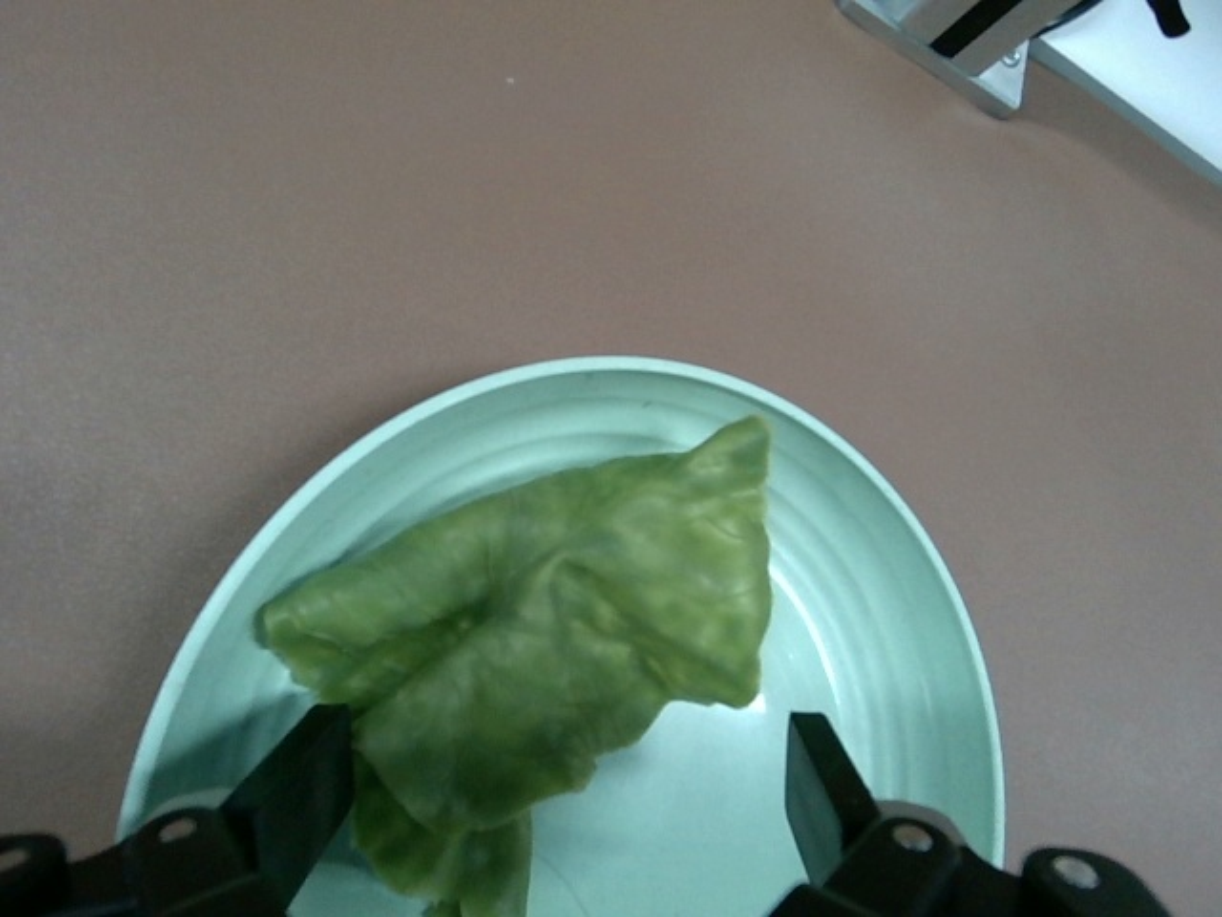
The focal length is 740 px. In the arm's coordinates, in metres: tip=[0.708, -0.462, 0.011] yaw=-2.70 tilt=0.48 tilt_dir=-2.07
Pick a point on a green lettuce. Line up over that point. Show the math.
Green lettuce: at (556, 629)
Where the gripper would land: (570, 746)
Offset right in the image ~ -0.008 m
Offset up in the image ~ 0.026 m
Image right, in the arm's axes = (cos(yaw), sin(yaw)) = (cos(-2.70), sin(-2.70)) = (-0.904, -0.427)
Image up, in the arm's axes = (-sin(yaw), cos(yaw)) = (0.427, -0.904)
Move = offset right * image right + offset up * image up = -0.008 * (-0.904, -0.427) + 0.026 * (0.427, -0.904) = (0.018, -0.020) m
New position = tip + move = (0.708, -0.462) + (0.018, -0.020) = (0.726, -0.482) m
Length of the move = sqrt(0.018**2 + (-0.020)**2) = 0.027 m
Lined up to begin with (within 0.02 m)? 0.027 >= 0.02, so no
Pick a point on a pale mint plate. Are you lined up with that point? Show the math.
Pale mint plate: at (898, 629)
Where the gripper would land: (570, 746)
Offset right in the image ~ 0.094 m
Offset up in the image ~ 0.023 m
Image right, in the arm's axes = (cos(yaw), sin(yaw)) = (cos(-2.70), sin(-2.70)) = (-0.904, -0.427)
Image up, in the arm's axes = (-sin(yaw), cos(yaw)) = (0.427, -0.904)
Move = offset right * image right + offset up * image up = 0.094 * (-0.904, -0.427) + 0.023 * (0.427, -0.904) = (-0.075, -0.061) m
New position = tip + move = (0.708, -0.462) + (-0.075, -0.061) = (0.633, -0.523) m
Length of the move = sqrt((-0.075)**2 + (-0.061)**2) = 0.097 m
Lined up (within 0.02 m)? 0.097 >= 0.02, so no
